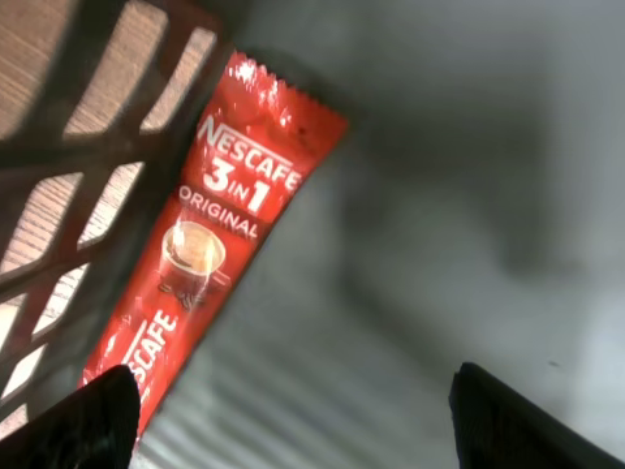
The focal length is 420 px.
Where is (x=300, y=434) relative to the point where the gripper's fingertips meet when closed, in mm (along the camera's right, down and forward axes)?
(0, 42, 65)

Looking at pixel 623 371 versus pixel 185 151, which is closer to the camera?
pixel 185 151

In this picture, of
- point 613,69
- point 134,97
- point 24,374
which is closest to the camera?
point 134,97

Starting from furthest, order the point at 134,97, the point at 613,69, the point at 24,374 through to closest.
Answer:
the point at 24,374 → the point at 613,69 → the point at 134,97

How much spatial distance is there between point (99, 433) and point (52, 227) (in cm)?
4.4

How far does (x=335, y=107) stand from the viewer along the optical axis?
4.60 inches

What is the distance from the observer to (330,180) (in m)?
0.125

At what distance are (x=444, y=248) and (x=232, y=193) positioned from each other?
65mm

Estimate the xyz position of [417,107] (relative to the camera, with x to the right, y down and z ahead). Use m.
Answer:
(0.028, -0.034, 0.115)

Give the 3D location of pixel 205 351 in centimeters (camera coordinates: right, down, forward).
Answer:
(-3.9, 4.2, 15.1)

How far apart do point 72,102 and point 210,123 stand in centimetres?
4.6

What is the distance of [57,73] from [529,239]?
122mm

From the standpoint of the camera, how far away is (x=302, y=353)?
0.147m

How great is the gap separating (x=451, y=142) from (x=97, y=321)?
0.419 ft

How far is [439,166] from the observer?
12.0 cm

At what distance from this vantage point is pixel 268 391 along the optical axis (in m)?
0.154

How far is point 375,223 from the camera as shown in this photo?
128 mm

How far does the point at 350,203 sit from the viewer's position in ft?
0.415

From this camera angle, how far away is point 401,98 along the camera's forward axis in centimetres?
11.5

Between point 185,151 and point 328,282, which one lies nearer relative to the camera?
point 185,151

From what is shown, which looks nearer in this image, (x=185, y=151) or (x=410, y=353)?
(x=185, y=151)

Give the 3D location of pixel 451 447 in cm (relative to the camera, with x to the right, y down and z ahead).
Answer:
(5.0, 7.7, 15.5)

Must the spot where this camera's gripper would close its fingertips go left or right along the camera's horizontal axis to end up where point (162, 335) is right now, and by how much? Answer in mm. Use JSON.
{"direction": "left", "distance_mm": 45}

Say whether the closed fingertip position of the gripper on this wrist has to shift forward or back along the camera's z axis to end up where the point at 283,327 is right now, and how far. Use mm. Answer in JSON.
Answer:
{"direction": "forward", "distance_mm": 49}

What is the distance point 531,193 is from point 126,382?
0.114 m

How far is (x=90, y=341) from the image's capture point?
0.480 feet

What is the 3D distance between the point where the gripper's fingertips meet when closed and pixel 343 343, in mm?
51
